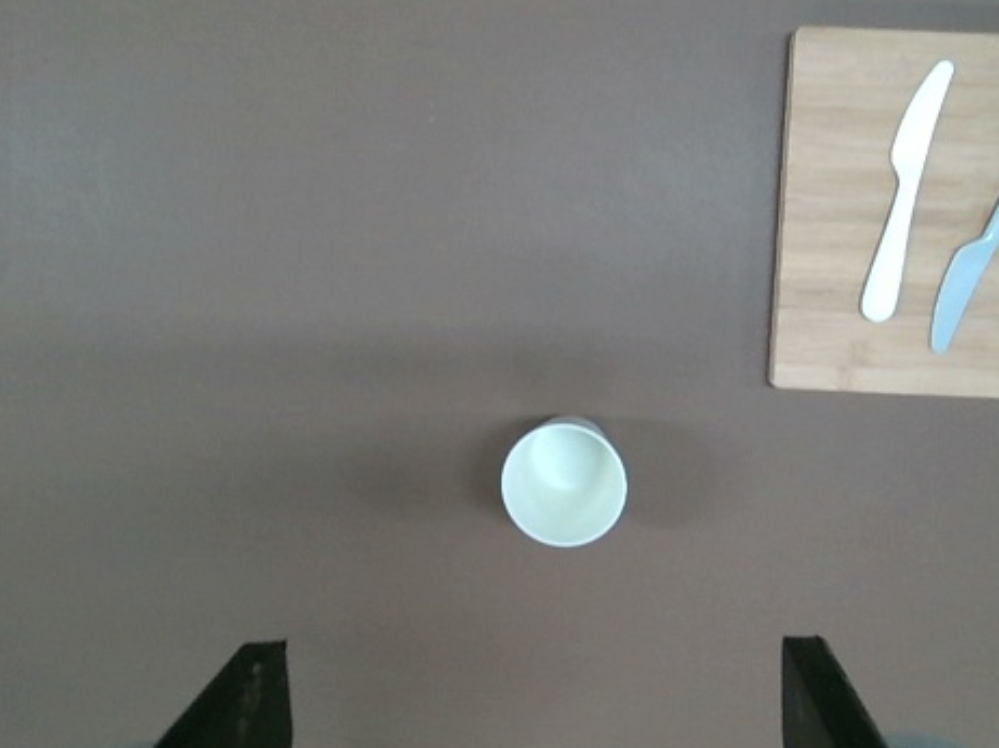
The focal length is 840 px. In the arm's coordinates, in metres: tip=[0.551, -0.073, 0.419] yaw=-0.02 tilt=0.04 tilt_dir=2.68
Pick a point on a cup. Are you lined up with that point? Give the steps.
Cup: pixel (565, 485)
Going straight down, the gripper lands at: (591, 372)
Offset right in the picture ≈ -0.017 m
Offset up in the picture ≈ -0.068 m
Picture right, in the arm's axes = (cos(yaw), sin(yaw)) = (cos(-0.02), sin(-0.02)) = (1.000, -0.020)
Picture up, in the arm's axes = (-sin(yaw), cos(yaw)) = (0.020, 1.000)
Move = offset right · picture right + offset up · picture up = -0.017 · (1.000, -0.020) + (-0.068) · (0.020, 1.000) = (-0.018, -0.068) m
New position = tip + move = (0.551, -0.073) + (-0.018, -0.068) = (0.533, -0.141) m
Length of the move = √((-0.018)² + (-0.068)²) = 0.070 m
Lined up (within 0.02 m)? 0.070 ≥ 0.02, so no
